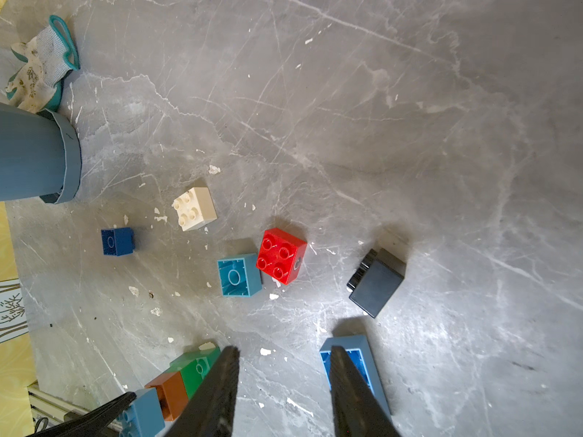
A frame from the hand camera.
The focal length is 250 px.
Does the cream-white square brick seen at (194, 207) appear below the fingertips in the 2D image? no
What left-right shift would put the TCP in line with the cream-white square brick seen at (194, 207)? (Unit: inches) left 3.3 inches
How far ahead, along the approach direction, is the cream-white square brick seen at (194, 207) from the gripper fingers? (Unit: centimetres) 15.4 centimetres
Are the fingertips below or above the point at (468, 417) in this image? above
